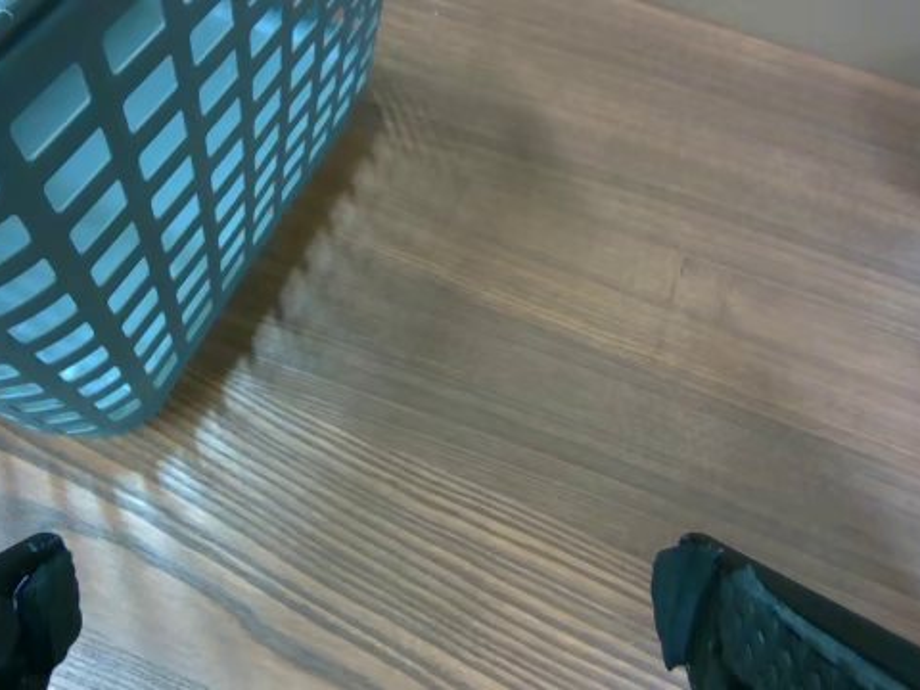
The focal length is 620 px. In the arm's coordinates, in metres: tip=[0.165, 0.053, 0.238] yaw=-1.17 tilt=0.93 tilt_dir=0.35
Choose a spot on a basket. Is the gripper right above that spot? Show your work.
Basket: pixel (39, 160)
Spot straight below the gripper: (342, 634)
Error right in the image: about -0.087 m
Error up in the image: about 0.104 m
Image right, in the arm's axes = (cos(yaw), sin(yaw)) = (cos(-1.17), sin(-1.17)) = (0.390, -0.921)
Image up, in the arm's axes = (-sin(yaw), cos(yaw)) = (0.921, 0.390)
Move = error right * image right + error up * image up = -0.087 * (0.390, -0.921) + 0.104 * (0.921, 0.390) = (0.062, 0.121) m
Target = tip + move = (0.165, 0.053) + (0.062, 0.121) = (0.227, 0.174) m
Length of the move = sqrt(0.062^2 + 0.121^2) = 0.136 m
Lined up (within 0.02 m)? 0.136 >= 0.02, so no
